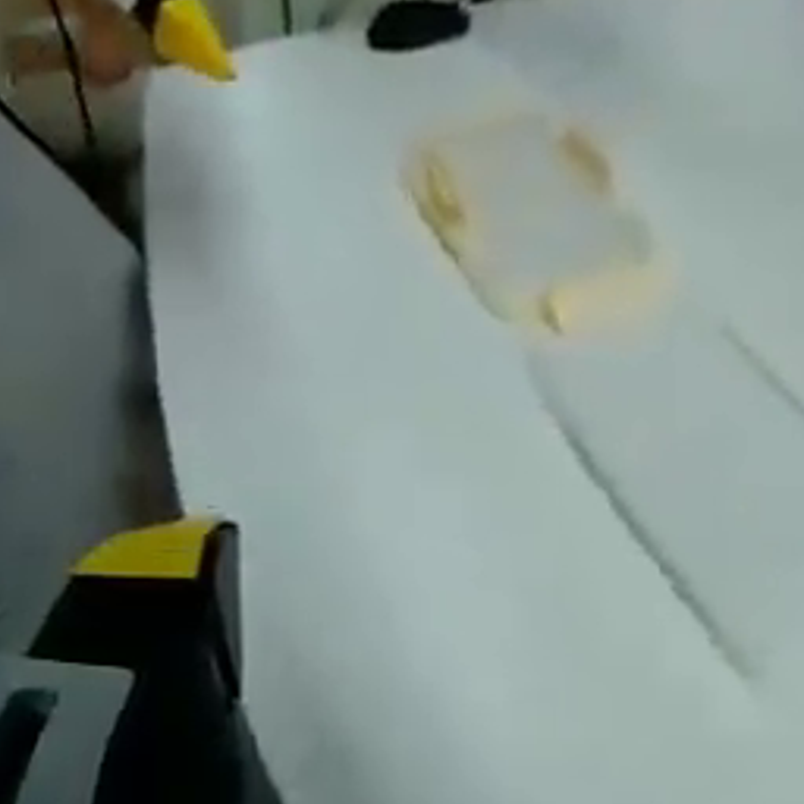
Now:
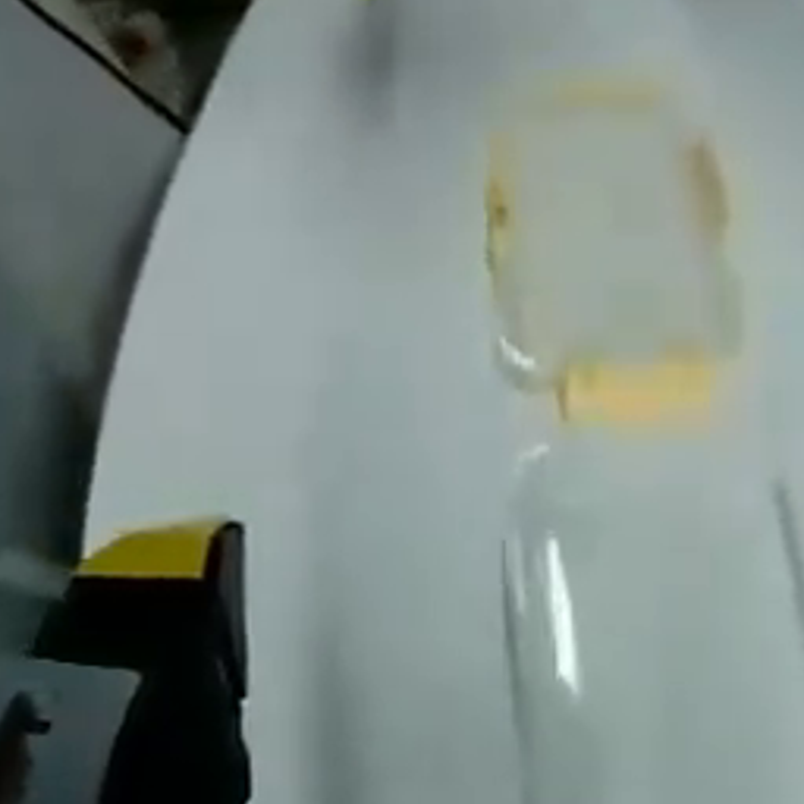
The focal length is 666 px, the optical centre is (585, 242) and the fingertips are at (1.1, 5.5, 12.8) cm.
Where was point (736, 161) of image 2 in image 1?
[602, 139]
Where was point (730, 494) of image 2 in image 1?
[695, 346]
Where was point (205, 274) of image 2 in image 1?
[217, 329]
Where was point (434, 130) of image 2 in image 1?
[351, 178]
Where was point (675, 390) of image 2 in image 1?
[625, 295]
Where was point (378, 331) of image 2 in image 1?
[383, 320]
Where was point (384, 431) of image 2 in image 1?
[424, 385]
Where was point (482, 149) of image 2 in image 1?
[399, 178]
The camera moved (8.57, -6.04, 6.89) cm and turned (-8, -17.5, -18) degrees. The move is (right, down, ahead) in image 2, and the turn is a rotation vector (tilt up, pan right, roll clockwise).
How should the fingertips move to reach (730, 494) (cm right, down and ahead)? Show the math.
In image 1: (695, 346)
Lens distortion: too large to triangulate
Depth ≈ 23.8 cm
Right of the camera ≈ 5.5 cm
Down from the camera ≈ 9.7 cm
Offset = (right, down, depth) − fingertips = (5.5, 9.7, 23.8) − (1.1, 5.5, 12.8) = (4.4, 4.2, 11.0) cm
Is that point where the fingertips would close? no
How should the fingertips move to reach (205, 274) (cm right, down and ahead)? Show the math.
In image 1: (217, 329)
Lens distortion: large, but it mostly cancels out here
Without the rotation = (217, 329) rotated by (8, 17.5, 18) degrees = (454, 157)
Shift in x = 454 − 205 = 249 px
Pixels from centre = 454 − 585 = -131 px
Depth = (focal length × move right − pixels from centre × move ahead) / shift = (666 × 8.57 − (-131) × 6.89) / 249 = (5707.62 − (-902.59)) / 249 = 6610.21 / 249 = 26.5 cm
Right of the camera ≈ -17.2 cm
Down from the camera ≈ 1.5 cm
Offset = (right, down, depth) − fingertips = (-17.2, 1.5, 26.5) − (1.1, 5.5, 12.8) = (-18.3, -4.0, 13.7) cm
Is that point where the fingertips would close? no
